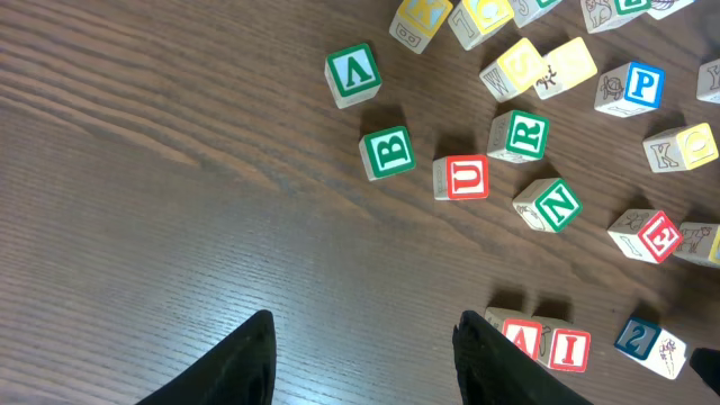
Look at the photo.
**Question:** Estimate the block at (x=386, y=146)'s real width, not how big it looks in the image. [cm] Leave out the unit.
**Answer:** 3

